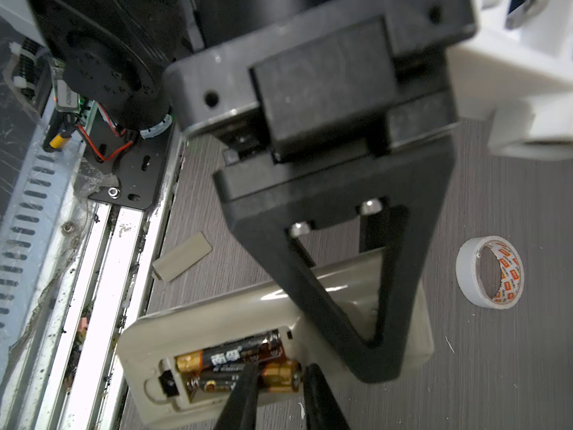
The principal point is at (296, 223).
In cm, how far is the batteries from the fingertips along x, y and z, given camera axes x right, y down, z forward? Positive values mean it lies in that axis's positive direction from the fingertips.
(-1.8, -0.3, 1.0)

